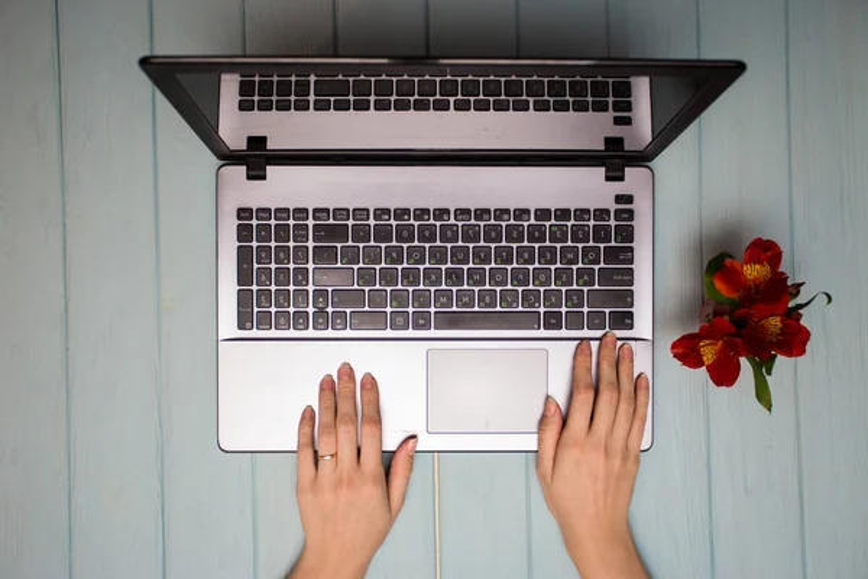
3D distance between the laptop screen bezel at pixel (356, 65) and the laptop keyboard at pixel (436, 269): 170 mm
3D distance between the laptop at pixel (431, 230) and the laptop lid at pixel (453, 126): 81 mm
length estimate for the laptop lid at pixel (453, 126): 430 mm
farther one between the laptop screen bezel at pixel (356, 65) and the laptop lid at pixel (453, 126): the laptop lid
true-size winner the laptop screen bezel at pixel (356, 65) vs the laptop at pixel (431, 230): the laptop
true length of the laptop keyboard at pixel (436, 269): 304 mm
